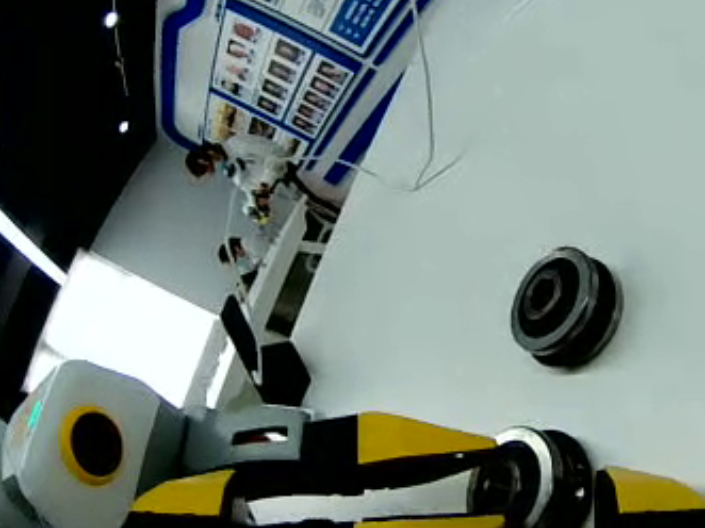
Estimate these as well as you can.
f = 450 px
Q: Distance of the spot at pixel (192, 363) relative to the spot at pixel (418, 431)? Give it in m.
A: 4.16
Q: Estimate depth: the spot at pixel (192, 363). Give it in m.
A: 3.92
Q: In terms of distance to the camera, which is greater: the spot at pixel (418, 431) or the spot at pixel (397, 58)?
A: spot at pixel (397, 58)
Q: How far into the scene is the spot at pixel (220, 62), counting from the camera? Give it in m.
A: 3.18
